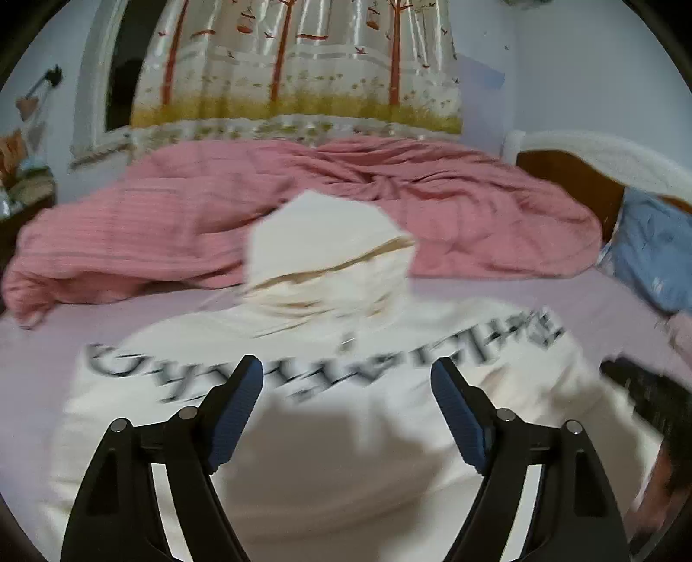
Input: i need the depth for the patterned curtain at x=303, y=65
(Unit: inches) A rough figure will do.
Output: About 27 inches.
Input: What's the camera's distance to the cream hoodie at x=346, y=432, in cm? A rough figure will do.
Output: Roughly 21 centimeters.
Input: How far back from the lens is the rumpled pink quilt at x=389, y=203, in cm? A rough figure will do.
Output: Around 49 centimeters.
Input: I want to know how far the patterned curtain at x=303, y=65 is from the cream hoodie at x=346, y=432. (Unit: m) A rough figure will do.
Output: Straight line: 1.04 meters.
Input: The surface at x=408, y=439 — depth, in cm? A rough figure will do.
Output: The camera is 20 centimeters from the surface at x=408, y=439.
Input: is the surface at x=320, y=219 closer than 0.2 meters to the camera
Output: No
